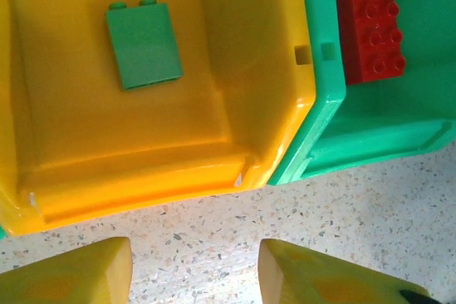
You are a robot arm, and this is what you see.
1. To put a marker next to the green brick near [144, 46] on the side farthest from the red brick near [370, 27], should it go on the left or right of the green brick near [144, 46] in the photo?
left
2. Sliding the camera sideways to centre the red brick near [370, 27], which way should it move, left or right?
right
